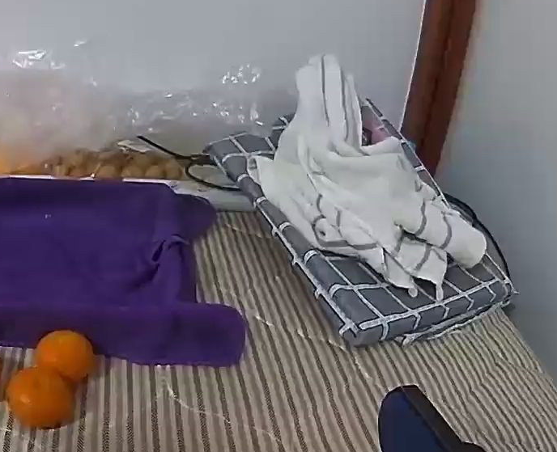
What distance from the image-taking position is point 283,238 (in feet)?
1.555

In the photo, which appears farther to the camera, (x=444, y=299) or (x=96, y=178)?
(x=96, y=178)

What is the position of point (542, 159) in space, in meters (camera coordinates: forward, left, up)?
(0.531, -0.317, 0.078)

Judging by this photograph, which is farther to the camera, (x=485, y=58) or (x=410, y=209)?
(x=485, y=58)

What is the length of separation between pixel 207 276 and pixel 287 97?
26.3cm

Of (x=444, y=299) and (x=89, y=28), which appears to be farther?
(x=89, y=28)

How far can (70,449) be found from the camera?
0.266 m

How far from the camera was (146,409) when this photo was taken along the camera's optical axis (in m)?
0.308

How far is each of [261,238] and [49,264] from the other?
8.55 inches

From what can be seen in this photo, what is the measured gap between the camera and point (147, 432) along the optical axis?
0.958 feet

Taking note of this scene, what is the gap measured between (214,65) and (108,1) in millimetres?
162

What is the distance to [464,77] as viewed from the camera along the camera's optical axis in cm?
66.7

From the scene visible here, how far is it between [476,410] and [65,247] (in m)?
0.390

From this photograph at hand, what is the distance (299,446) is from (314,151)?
283 millimetres

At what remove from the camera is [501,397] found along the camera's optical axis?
38.1 cm

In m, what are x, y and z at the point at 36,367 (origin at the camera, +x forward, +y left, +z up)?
(0.285, 0.152, -0.092)

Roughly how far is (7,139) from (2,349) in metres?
0.309

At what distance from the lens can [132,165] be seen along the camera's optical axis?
22.51 inches

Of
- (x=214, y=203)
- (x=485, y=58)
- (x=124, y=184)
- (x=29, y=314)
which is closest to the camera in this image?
(x=29, y=314)

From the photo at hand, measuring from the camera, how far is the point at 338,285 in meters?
0.414

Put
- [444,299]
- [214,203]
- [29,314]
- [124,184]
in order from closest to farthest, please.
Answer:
[29,314], [444,299], [124,184], [214,203]

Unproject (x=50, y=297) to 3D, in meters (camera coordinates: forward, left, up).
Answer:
(0.372, 0.183, -0.059)

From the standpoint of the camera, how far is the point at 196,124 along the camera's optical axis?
56.7cm
